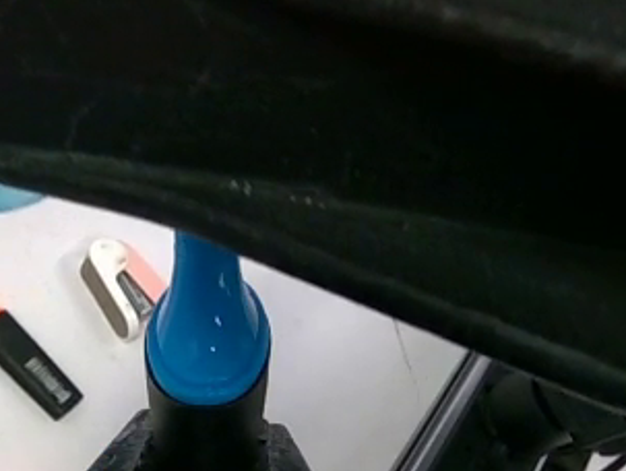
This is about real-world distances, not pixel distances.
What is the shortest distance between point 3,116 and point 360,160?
3.4cm

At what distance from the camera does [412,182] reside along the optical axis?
2.89 inches

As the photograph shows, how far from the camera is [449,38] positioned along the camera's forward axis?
6.5 centimetres

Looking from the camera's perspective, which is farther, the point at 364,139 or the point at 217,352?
the point at 217,352

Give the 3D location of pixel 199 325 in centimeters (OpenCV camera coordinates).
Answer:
(-1.5, 1.2, 10.4)

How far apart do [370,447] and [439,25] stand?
1.755 feet

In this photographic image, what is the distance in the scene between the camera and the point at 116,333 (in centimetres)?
52.5

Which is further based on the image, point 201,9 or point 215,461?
point 215,461

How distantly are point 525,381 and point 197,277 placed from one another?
0.537 m

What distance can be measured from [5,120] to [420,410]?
1.839 feet

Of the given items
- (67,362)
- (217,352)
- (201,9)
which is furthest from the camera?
(67,362)

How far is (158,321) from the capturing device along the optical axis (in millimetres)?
107

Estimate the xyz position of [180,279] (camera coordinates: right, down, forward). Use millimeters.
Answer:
(-17, 6, 103)

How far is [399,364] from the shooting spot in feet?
2.036

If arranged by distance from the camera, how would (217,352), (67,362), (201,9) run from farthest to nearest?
(67,362) > (217,352) > (201,9)

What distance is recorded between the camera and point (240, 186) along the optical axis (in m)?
0.076

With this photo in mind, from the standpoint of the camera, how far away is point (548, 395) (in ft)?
1.864

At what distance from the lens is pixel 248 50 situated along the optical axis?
0.070 m

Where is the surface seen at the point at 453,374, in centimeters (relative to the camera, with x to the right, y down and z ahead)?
(11.0, 11.0, 63.8)

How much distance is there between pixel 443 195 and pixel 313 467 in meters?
0.496

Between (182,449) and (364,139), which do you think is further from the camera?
(182,449)

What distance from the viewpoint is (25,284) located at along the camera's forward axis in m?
0.514

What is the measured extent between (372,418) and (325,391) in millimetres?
41
